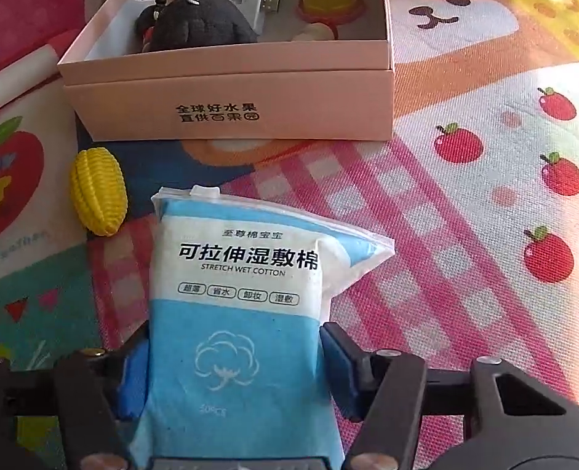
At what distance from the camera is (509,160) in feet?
0.793

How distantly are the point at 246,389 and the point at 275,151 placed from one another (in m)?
0.180

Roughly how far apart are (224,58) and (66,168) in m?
0.141

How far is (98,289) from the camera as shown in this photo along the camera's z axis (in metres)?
0.229

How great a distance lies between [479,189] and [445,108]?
6.6 centimetres

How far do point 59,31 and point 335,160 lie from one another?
13.62 inches

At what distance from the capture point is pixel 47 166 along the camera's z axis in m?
0.289

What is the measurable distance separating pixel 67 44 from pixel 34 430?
1.040 feet

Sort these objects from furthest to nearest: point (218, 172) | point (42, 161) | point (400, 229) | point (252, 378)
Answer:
point (42, 161)
point (218, 172)
point (400, 229)
point (252, 378)

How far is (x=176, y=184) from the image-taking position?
0.262 metres

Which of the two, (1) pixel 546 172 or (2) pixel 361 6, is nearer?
(1) pixel 546 172

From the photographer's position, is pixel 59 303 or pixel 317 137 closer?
pixel 59 303

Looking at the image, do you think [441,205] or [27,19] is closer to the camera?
[441,205]

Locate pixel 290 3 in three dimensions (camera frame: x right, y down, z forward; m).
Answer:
(0.005, -0.188, 0.343)

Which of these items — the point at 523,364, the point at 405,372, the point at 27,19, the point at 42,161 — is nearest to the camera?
the point at 405,372

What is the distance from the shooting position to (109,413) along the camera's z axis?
0.068m

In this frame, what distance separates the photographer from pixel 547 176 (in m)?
0.232

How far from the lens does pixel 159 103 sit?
0.254 metres

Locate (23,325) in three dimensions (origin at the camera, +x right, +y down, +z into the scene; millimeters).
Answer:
(-146, 52, 220)

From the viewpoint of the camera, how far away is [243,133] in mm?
267

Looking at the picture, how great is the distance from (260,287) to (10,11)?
0.487m

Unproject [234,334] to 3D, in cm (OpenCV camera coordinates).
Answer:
(-1.4, 2.5, 11.4)

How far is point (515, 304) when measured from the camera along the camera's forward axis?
0.638 feet
